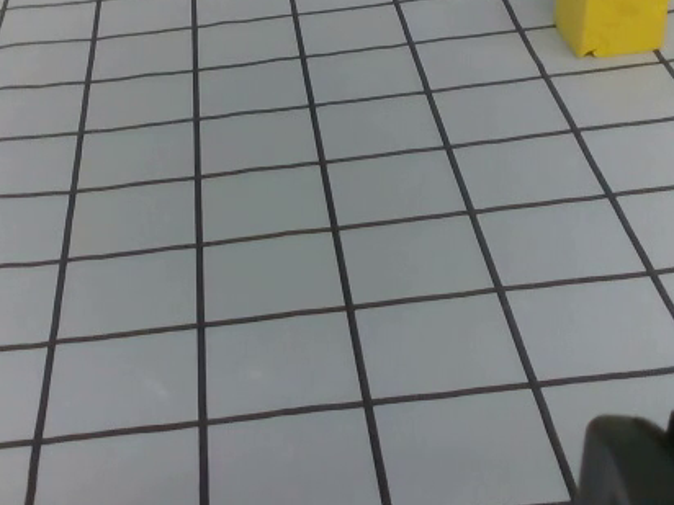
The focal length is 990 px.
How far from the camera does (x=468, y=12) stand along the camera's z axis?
49.2 centimetres

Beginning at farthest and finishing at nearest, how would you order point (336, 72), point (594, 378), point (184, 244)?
point (336, 72) > point (184, 244) > point (594, 378)

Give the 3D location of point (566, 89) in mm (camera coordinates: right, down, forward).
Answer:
(98, -70, 433)

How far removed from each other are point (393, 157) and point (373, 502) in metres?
0.164

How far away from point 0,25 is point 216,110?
0.155 meters

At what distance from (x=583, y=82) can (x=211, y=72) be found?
16.7cm

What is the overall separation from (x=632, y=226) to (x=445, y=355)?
9.2 cm

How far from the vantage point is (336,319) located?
0.337 metres

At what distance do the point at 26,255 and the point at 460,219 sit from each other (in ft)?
0.535

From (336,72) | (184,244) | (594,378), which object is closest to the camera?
(594,378)

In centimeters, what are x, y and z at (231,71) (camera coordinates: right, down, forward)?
(-5.0, -8.6, 46.5)

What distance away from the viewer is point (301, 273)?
1.162 ft

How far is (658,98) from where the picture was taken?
42.3 centimetres

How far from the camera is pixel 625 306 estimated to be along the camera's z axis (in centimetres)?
33.4

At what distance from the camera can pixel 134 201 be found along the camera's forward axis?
15.44 inches

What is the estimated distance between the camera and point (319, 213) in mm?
380

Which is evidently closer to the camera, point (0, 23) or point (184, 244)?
point (184, 244)

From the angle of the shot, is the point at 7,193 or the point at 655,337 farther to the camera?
the point at 7,193

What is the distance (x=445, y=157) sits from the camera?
0.402 metres

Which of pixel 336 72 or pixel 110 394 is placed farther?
pixel 336 72

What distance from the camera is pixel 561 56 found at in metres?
0.454

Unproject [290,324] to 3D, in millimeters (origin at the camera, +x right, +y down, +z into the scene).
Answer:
(-16, 24, 336)

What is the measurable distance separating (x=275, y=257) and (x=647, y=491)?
272 millimetres
